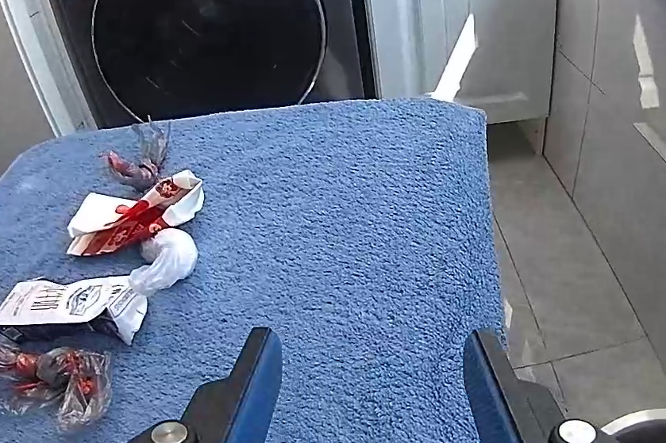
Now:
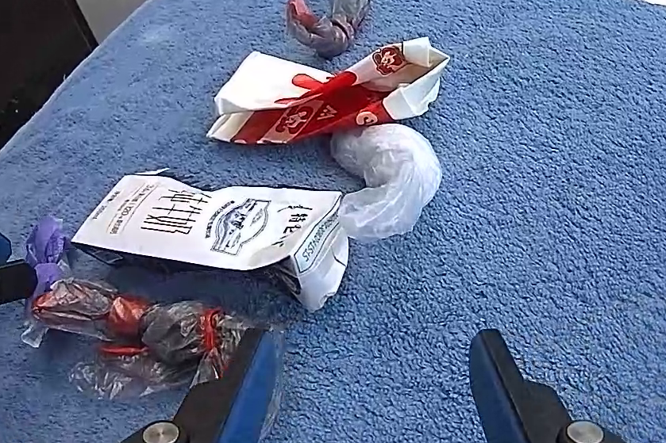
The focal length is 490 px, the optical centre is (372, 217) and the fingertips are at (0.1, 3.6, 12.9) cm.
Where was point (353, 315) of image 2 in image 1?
[153, 343]
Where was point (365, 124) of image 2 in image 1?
[154, 232]
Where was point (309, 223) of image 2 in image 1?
[121, 293]
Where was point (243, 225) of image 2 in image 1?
[86, 300]
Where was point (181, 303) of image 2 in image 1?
[56, 348]
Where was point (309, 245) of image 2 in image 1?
[119, 302]
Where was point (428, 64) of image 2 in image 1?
[189, 187]
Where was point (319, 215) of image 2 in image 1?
[127, 288]
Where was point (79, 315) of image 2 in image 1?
out of view
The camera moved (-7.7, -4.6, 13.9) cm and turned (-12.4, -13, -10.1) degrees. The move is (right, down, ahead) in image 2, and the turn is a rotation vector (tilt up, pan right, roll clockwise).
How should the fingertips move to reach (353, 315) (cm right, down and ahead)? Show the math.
In image 1: (153, 343)
Lens distortion: too large to triangulate
Depth ≈ 20.3 cm
Right of the camera = (x − centre x) × depth / focal length = (353 − 372) × 20.3 / 490 = -0.8 cm
Down from the camera = (y − centre y) × depth / focal length = (315 − 217) × 20.3 / 490 = 4.1 cm
From the fingertips = (right, down, depth) − fingertips = (-0.8, 4.1, 20.3) − (0.1, 3.6, 12.9) = (-0.9, 0.5, 7.4) cm
Between the fingers? no
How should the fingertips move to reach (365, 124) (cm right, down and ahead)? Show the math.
In image 1: (154, 232)
Lens distortion: too large to triangulate
Depth ≈ 24.4 cm
Right of the camera = (x − centre x) × depth / focal length = (365 − 372) × 24.4 / 490 = -0.3 cm
Down from the camera = (y − centre y) × depth / focal length = (124 − 217) × 24.4 / 490 = -4.6 cm
From the fingertips = (right, down, depth) − fingertips = (-0.3, -4.6, 24.4) − (0.1, 3.6, 12.9) = (-0.4, -8.2, 11.5) cm
Between the fingers? no
